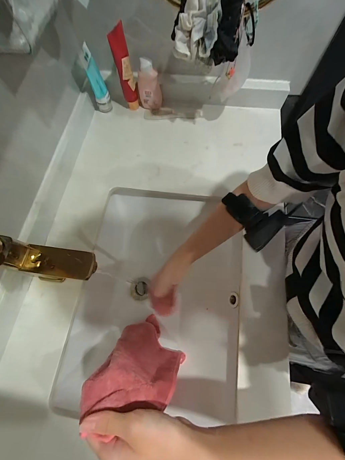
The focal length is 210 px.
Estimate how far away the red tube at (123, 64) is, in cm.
47.0
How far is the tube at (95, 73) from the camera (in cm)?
49.4
